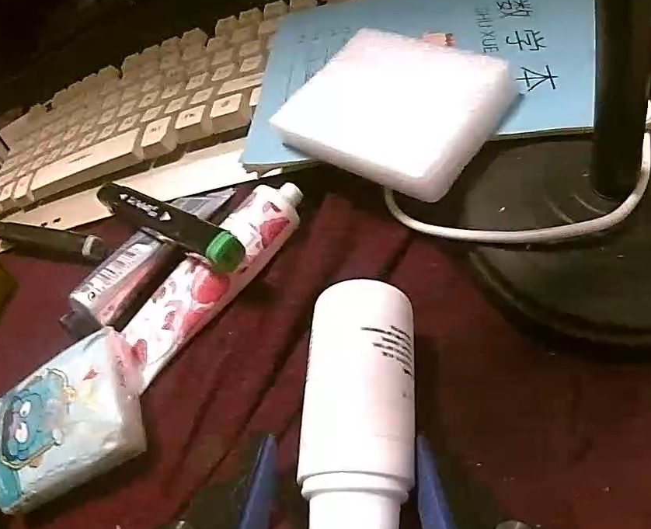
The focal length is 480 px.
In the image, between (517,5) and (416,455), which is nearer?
(416,455)

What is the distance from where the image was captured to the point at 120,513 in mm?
139

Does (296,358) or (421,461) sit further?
(296,358)

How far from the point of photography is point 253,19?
0.968 feet

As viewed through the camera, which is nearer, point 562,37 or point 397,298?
point 397,298

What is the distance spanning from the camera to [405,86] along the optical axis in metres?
0.175

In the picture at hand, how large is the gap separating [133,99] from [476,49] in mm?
226

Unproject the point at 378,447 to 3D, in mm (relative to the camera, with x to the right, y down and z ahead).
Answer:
(12, 41, 103)

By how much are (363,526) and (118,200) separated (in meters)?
0.206

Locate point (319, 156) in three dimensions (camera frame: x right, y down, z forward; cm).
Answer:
(-0.2, -4.3, 18.8)

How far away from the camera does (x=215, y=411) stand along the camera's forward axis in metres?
0.156

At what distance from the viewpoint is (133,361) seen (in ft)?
0.577

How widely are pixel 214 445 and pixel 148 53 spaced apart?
0.302 metres

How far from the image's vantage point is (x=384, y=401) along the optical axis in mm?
111

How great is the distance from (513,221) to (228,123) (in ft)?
0.538

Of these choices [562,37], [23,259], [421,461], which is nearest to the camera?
[421,461]

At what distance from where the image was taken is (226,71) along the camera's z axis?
270mm

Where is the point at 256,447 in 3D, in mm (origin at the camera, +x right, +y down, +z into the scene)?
(-17, 43, 108)

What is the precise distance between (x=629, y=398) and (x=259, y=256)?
0.142m

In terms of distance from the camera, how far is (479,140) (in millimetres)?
162

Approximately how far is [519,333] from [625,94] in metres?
0.079

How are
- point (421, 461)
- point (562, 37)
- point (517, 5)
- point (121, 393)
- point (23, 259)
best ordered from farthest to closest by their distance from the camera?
1. point (23, 259)
2. point (517, 5)
3. point (562, 37)
4. point (121, 393)
5. point (421, 461)

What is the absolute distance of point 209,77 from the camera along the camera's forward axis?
0.276 m
